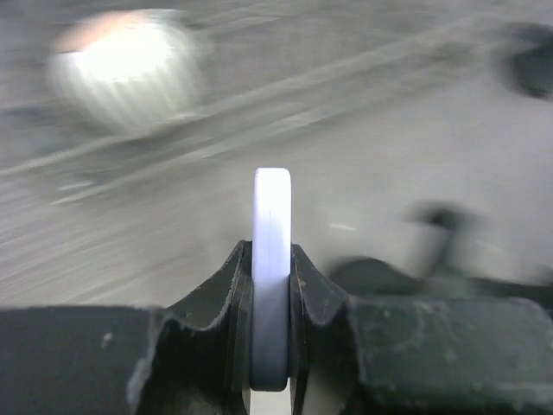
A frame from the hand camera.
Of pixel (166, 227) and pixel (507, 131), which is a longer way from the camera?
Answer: pixel (507, 131)
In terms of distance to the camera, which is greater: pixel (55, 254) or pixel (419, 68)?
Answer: pixel (419, 68)
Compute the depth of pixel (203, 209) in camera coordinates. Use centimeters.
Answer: 36.8cm
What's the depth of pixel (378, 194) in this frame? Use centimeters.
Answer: 40.5cm
